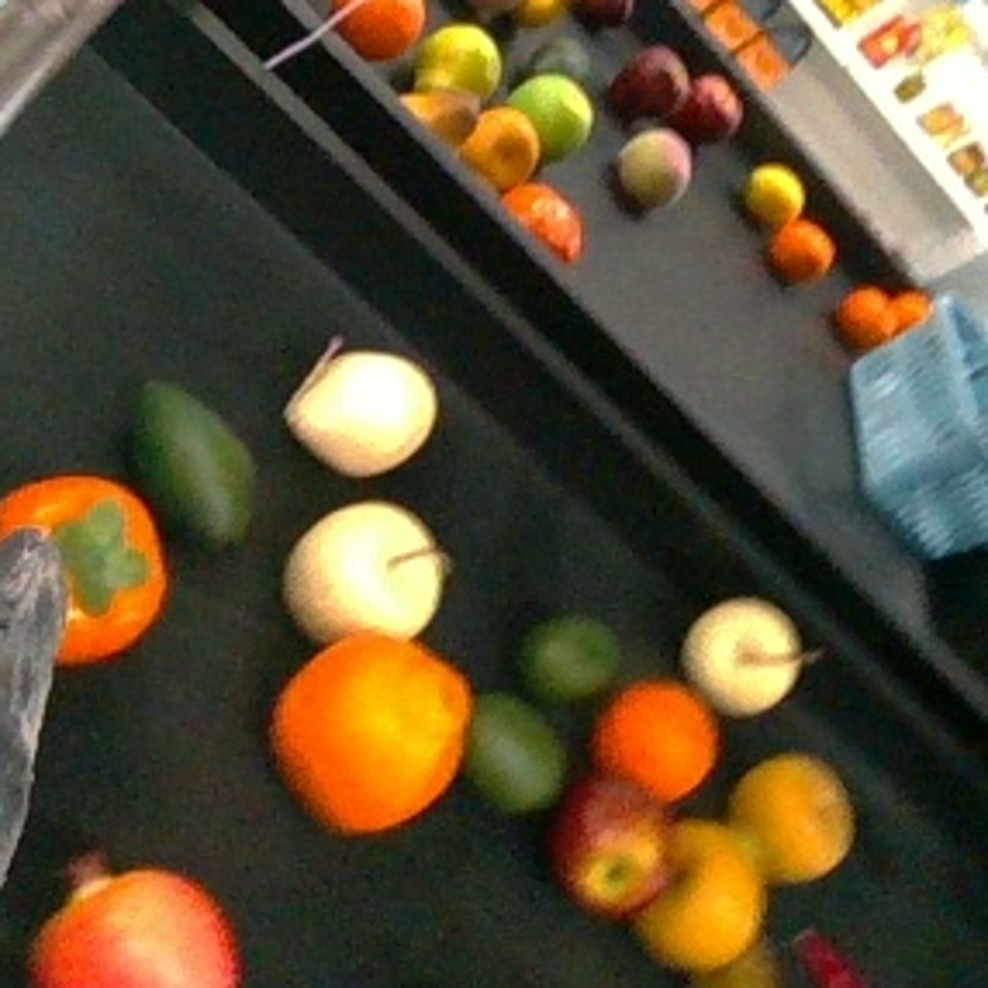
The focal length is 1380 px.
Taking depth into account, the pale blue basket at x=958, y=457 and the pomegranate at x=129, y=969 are 1.229 meters apart.
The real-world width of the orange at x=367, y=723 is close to 0.096 meters.
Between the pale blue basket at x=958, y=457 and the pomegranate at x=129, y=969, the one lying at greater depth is the pale blue basket.
